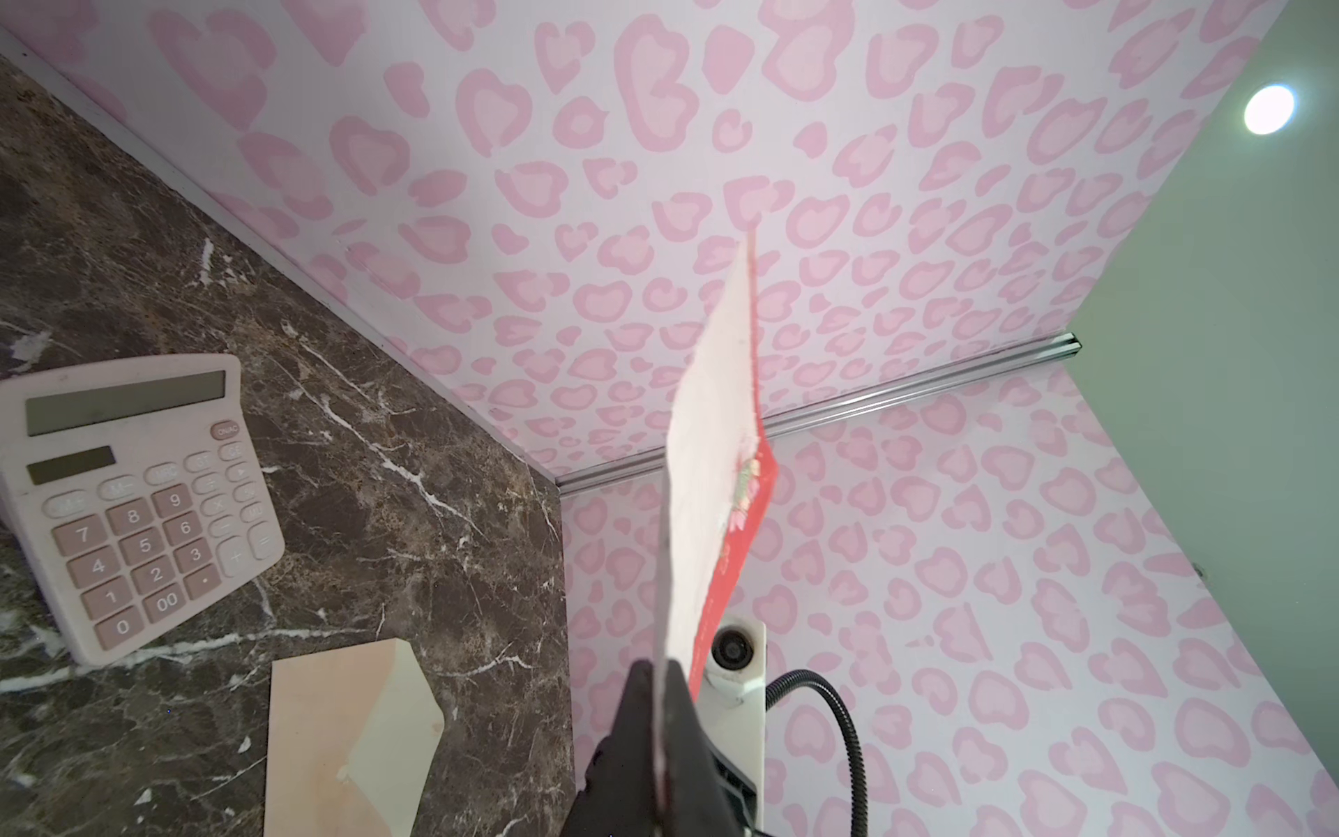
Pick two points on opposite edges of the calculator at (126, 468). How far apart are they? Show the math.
Physical span ≈ 14.7 cm
Edges: (100, 362), (167, 631)
Apparent span = √((167 - 100)² + (631 - 362)²) = 277 px
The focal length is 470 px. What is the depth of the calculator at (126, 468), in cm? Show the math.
Depth = focal length · physical span / apparent span = 470 · 14.7 / 277 = 24.9 cm
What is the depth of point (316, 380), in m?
0.434
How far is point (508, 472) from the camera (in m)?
0.733
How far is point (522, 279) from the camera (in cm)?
53.2
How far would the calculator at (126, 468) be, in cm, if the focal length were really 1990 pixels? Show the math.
Depth = focal length · physical span / apparent span = 1990 · 14.7 / 277 = 105.6 cm
